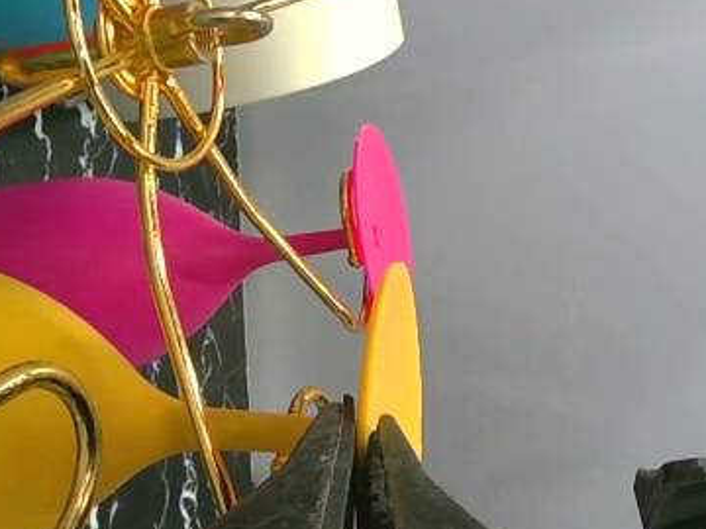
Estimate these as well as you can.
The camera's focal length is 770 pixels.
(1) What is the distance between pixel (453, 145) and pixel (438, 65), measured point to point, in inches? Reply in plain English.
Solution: The distance of pixel (453, 145) from pixel (438, 65) is about 3.5 in.
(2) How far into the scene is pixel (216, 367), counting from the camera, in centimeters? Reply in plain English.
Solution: Pixel (216, 367) appears at a camera distance of 76.4 cm.
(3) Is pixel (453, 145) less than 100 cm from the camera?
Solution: yes
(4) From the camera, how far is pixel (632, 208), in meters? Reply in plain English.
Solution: The estimated depth of pixel (632, 208) from the camera is 0.723 m.
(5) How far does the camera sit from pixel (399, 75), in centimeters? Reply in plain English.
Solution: The estimated depth of pixel (399, 75) from the camera is 83.9 cm.
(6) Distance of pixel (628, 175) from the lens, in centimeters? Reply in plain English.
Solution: Pixel (628, 175) sits 72.8 cm from the camera.
